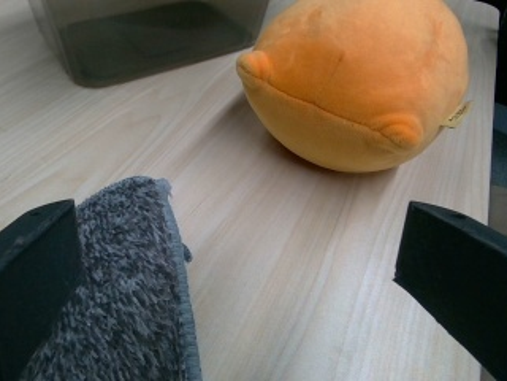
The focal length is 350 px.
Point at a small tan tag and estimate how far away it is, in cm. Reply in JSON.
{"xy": [453, 121], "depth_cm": 19.0}
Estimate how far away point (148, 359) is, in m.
0.115
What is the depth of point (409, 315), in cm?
17.8
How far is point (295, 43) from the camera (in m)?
0.190
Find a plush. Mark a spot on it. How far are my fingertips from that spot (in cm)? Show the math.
Where the fingertips would meet: pixel (236, 213), depth: about 11.4 cm
Plush: pixel (354, 69), depth: about 17.6 cm
Forward = object depth - fingertip depth = 17.6 - 11.4 = 6.2 cm
Right of the fingertips: about 6.6 cm
Down from the fingertips: about -7.0 cm
Straight-line distance = sqrt(forward^2 + right^2 + down^2) = sqrt(6.2^2 + 6.6^2 + (-7.0)^2) = 11.4 cm
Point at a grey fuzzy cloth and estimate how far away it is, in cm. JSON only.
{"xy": [122, 337], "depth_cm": 11.3}
